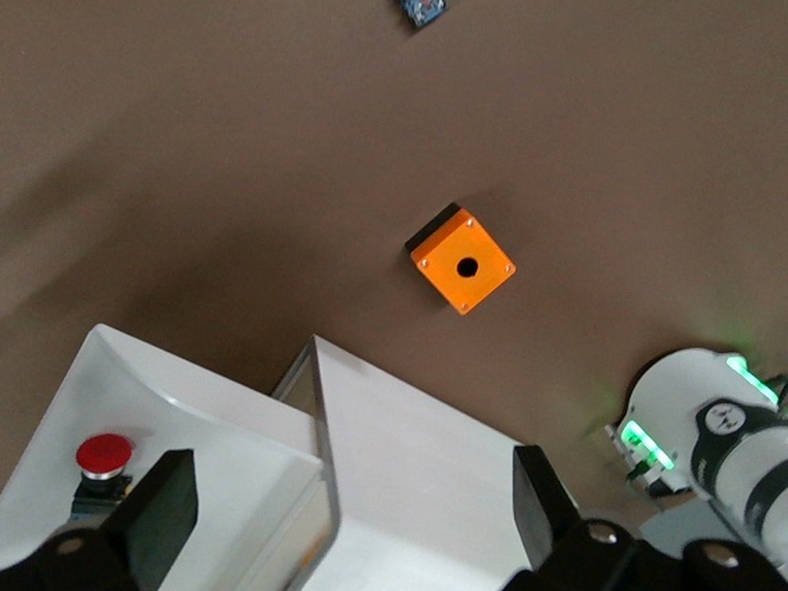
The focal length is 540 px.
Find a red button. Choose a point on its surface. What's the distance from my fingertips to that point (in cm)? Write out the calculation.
Where the fingertips would meet: pixel (355, 456), depth ≈ 16.4 cm
Red button: pixel (102, 456), depth ≈ 41.1 cm
Ahead = object depth - fingertip depth = 41.1 - 16.4 = 24.7 cm
Right of the fingertips ≈ -21.2 cm
Down from the fingertips ≈ 9.1 cm
Straight-line distance = √(ahead² + right² + down²) = √(24.7² + (-21.2)² + 9.1²) = 33.8 cm
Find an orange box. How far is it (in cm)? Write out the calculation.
Location: (453, 251)
Edge pixels: (429, 224), (489, 292)
Size in the image = √((489 - 429)² + (292 - 224)²) = 91 px
True size ≈ 9.5 cm
Distance = focal length · true size / size in the image = 540 · 9.5 / 91 = 56.4 cm
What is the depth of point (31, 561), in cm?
10.0
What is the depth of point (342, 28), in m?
0.50
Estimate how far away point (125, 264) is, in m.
0.54
